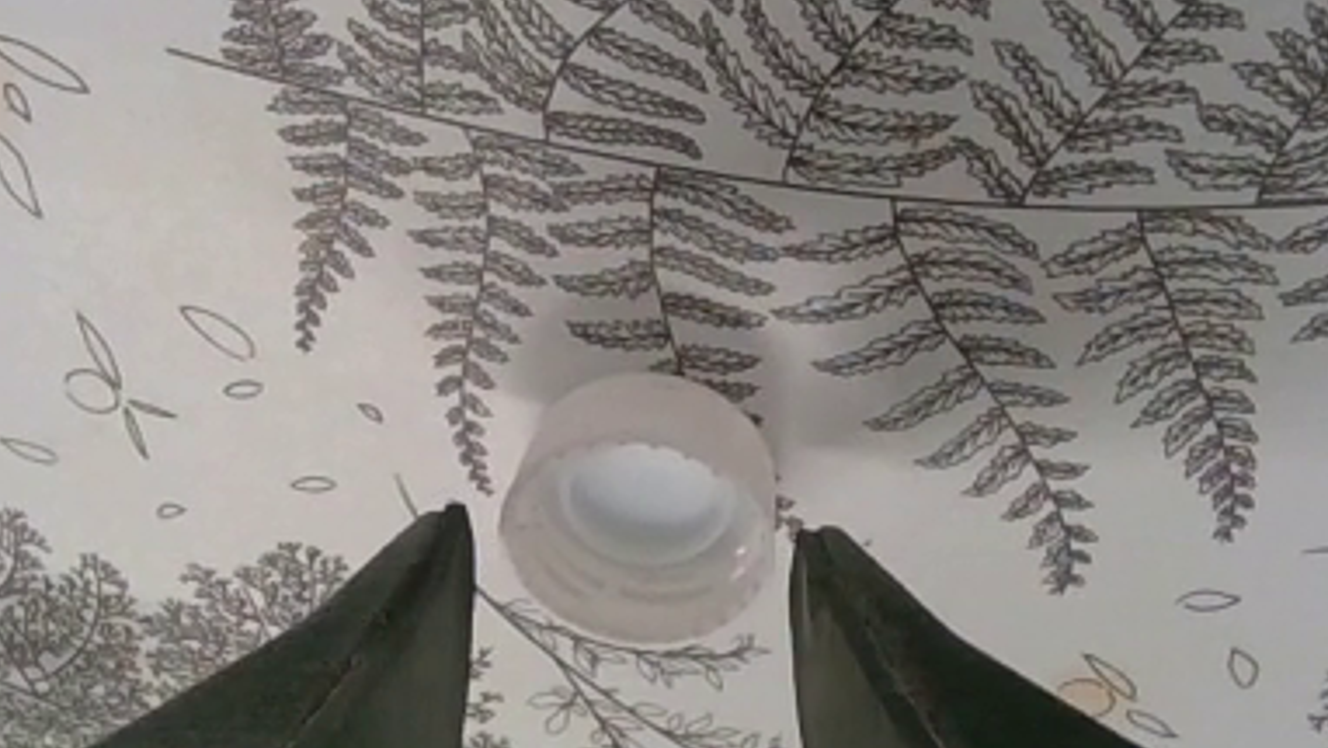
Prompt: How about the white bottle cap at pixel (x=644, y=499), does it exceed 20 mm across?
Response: Yes

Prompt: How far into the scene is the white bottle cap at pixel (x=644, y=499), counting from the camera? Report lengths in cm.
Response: 16

